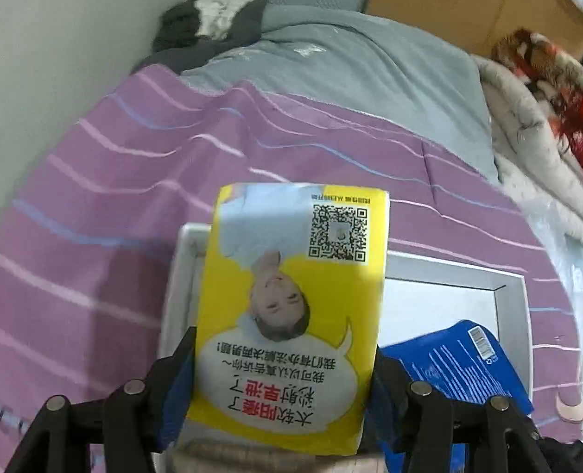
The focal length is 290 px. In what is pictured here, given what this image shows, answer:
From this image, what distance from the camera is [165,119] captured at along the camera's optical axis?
0.23m

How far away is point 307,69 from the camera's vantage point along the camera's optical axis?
1.218 feet

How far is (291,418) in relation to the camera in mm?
81

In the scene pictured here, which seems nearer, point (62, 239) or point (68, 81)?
point (62, 239)

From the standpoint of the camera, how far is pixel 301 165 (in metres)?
0.21

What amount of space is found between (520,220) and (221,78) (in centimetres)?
42.7

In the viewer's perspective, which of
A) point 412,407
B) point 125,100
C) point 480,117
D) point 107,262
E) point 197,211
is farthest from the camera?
point 480,117

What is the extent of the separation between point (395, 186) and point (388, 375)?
0.613ft

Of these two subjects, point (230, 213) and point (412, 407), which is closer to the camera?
point (412, 407)

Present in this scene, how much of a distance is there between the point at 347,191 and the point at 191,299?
98mm

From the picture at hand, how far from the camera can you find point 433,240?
8.47 inches

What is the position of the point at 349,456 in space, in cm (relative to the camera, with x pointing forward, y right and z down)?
(10.8, 3.0, 10.7)

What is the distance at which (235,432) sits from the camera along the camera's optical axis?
8.2cm

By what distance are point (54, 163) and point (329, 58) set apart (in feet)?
1.35

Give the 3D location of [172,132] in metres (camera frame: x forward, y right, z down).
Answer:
(0.207, -0.095, -0.086)

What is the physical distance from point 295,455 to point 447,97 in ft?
2.01

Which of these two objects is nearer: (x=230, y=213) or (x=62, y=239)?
(x=230, y=213)

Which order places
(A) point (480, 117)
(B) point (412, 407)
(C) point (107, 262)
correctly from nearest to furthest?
(B) point (412, 407) < (C) point (107, 262) < (A) point (480, 117)

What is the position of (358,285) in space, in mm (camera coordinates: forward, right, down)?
(89, 21, 15)

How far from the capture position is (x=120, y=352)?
120mm

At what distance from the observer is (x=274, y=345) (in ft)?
0.29

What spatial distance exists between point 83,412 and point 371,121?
33.6 cm

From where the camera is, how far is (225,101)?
21.2 centimetres
